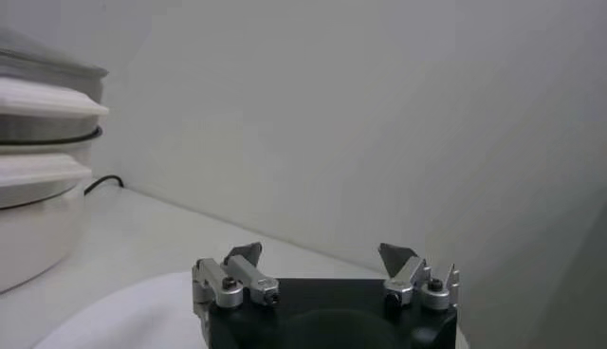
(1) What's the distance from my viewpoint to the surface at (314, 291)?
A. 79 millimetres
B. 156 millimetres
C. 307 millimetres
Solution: B. 156 millimetres
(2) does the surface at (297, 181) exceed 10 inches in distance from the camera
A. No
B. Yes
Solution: B. Yes
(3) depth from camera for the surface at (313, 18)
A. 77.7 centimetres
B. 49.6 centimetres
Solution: B. 49.6 centimetres
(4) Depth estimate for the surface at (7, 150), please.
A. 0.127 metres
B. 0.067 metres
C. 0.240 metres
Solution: C. 0.240 metres
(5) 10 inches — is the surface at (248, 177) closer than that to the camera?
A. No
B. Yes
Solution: A. No
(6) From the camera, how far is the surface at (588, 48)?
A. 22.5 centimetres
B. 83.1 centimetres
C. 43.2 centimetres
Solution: C. 43.2 centimetres
